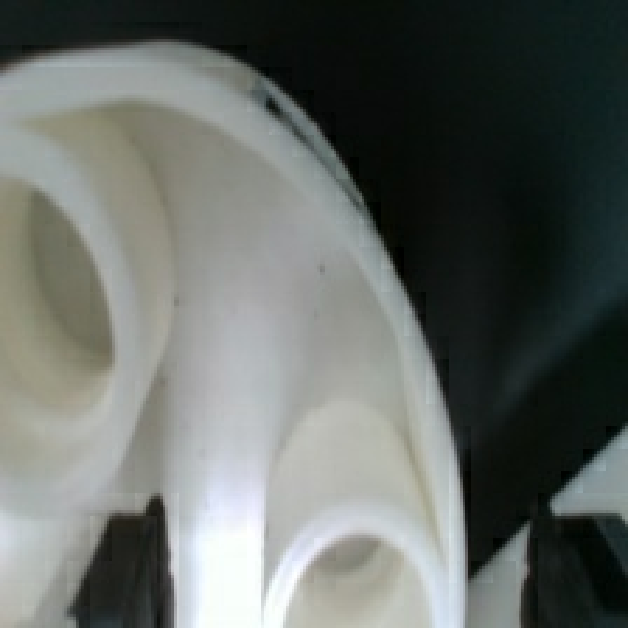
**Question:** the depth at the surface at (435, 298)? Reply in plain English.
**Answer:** The surface at (435, 298) has a depth from the camera of 95 millimetres.

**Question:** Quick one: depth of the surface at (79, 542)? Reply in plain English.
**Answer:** The distance between the lens and the surface at (79, 542) is 89 millimetres.

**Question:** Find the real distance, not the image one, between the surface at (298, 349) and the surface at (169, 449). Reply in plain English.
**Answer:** Taking depth into account, the surface at (298, 349) and the surface at (169, 449) are 29 millimetres apart.

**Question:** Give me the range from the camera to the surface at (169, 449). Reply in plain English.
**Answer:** The z-distance from the camera to the surface at (169, 449) is 90 millimetres.

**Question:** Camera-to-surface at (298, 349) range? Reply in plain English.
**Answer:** The depth at the surface at (298, 349) is 87 millimetres.

